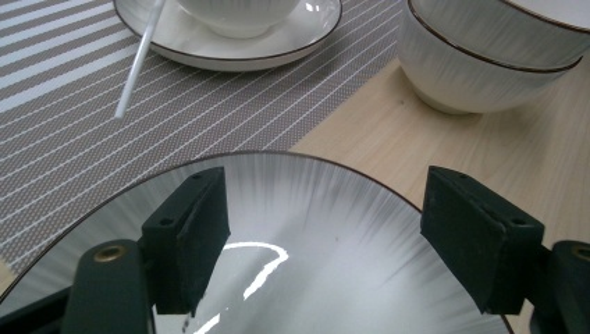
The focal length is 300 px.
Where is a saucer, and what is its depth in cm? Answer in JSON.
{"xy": [185, 42], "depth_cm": 24.0}
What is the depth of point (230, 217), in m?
0.149
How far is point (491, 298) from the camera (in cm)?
6.9
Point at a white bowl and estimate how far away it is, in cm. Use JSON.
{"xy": [464, 82], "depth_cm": 18.6}
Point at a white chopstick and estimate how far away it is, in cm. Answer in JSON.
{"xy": [142, 45], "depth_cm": 18.7}
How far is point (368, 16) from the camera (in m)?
0.313
